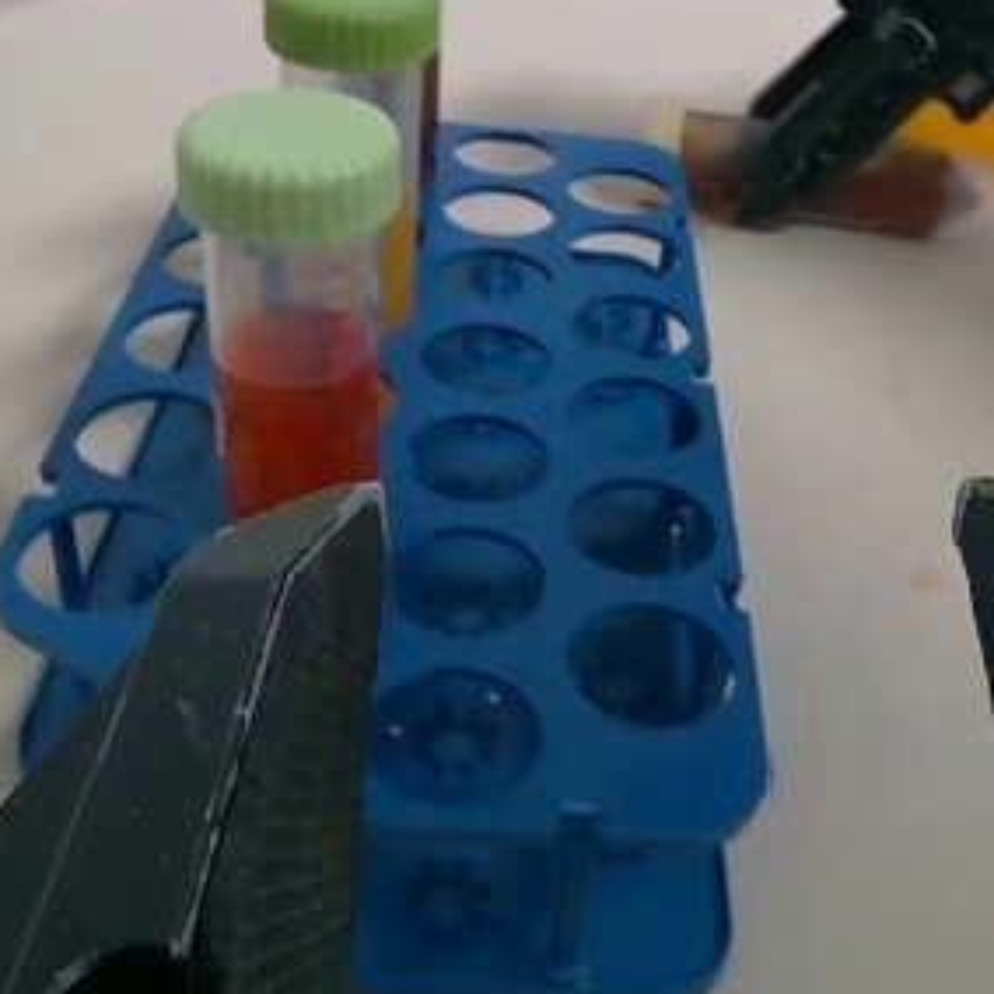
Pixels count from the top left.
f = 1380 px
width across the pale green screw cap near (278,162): 33 mm
